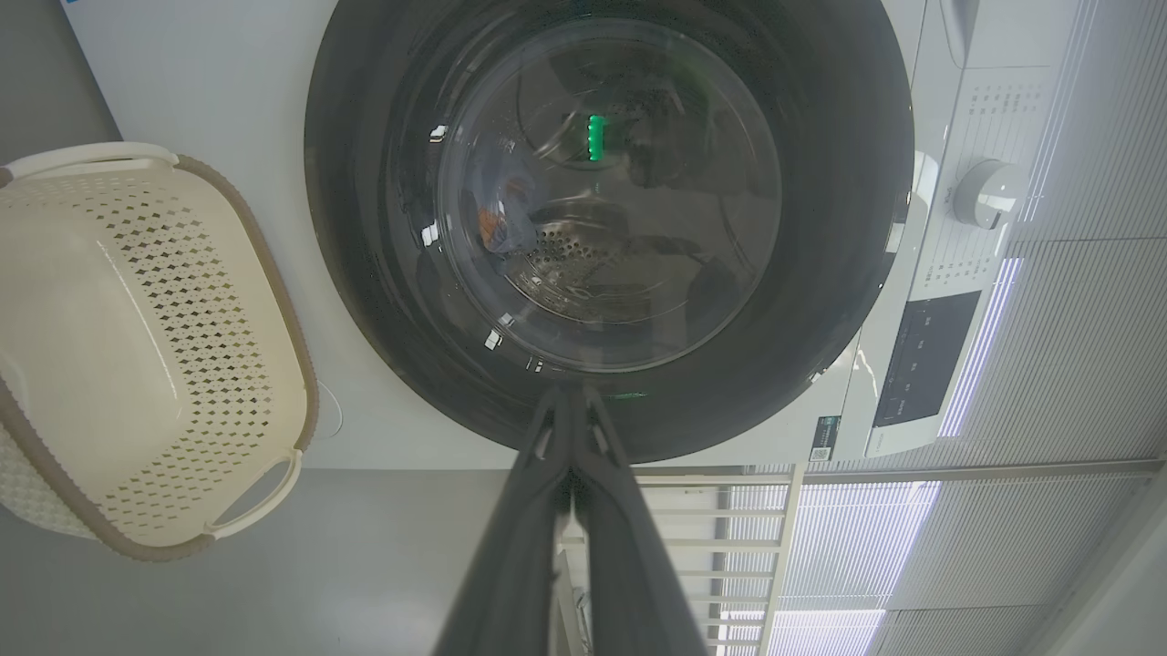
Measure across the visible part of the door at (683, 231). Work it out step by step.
Real size ≈ 46.3 cm
Edge pixels: (320, 231), (888, 231)
Size in pixels = 888 - 320 = 568 px
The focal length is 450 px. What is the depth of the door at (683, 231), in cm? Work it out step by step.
Distance from the camera = focal length * real size / size in pixels = 450 * 46.3 / 568 = 36.7 cm
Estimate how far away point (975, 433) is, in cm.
68.0
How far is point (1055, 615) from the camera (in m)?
0.873
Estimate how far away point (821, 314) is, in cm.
38.2
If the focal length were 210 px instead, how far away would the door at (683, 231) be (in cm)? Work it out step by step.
Distance from the camera = focal length * real size / size in pixels = 210 * 46.3 / 568 = 17.1 cm
